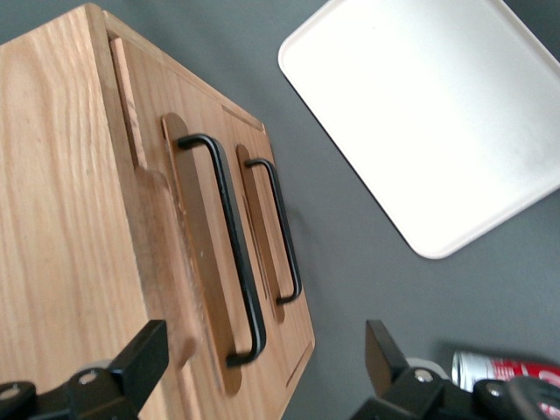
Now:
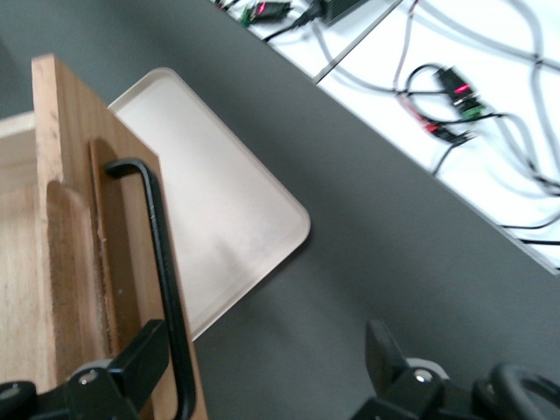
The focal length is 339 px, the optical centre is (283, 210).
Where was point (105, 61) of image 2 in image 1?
out of view
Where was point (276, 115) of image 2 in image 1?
out of view
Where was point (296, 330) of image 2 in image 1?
out of view
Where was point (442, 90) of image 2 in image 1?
out of view
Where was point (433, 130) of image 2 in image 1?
out of view
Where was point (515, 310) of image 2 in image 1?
out of view
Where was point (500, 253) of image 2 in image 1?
out of view
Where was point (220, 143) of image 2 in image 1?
[497, 32]
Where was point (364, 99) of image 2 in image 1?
out of view
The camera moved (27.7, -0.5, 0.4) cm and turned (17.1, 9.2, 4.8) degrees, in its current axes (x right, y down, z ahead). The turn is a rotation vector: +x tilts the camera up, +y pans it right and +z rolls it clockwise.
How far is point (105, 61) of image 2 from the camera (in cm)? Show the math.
Same point in image 1: out of view, so can't triangulate
Estimated depth: about 57.4 cm
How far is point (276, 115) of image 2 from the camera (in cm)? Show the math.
Same point in image 1: out of view, so can't triangulate
Estimated depth: about 50.6 cm
